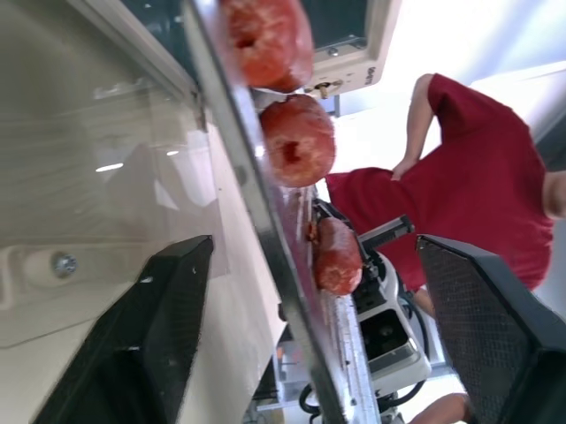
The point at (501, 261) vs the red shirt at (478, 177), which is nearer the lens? The point at (501, 261) is nearer.
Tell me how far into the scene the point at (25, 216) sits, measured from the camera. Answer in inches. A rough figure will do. Looks like 6 in.
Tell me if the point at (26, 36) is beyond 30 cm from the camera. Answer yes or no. no
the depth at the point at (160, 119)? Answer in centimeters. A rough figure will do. It's roughly 28 cm from the lens.
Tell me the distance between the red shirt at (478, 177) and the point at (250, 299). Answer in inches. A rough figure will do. roughly 28 in
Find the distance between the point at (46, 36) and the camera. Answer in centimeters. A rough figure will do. 17 cm or so.
